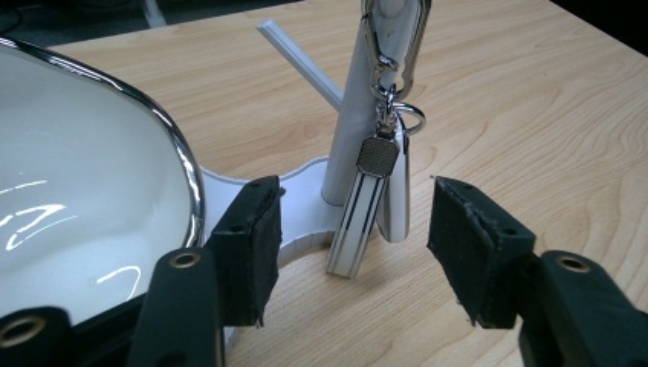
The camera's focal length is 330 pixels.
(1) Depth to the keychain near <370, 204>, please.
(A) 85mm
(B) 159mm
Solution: B
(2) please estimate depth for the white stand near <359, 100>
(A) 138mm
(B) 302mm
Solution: A
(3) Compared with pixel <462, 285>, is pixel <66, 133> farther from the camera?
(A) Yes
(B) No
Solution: A
